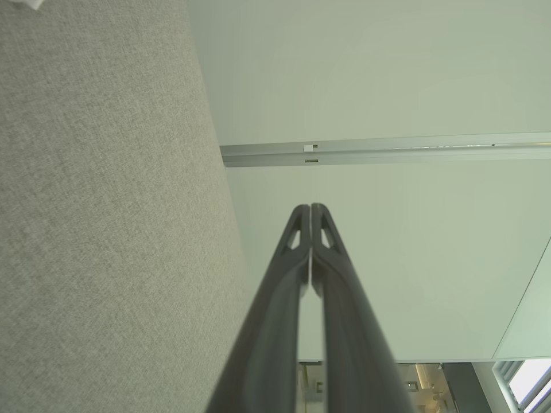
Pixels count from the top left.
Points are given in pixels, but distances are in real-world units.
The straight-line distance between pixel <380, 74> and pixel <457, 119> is 21.1 centimeters.
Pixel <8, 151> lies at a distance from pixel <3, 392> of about 11.3 centimeters.
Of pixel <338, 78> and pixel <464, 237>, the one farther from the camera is pixel <464, 237>.
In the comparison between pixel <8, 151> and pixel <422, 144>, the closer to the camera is pixel <8, 151>.
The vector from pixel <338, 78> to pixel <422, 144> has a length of 26.0 centimeters.
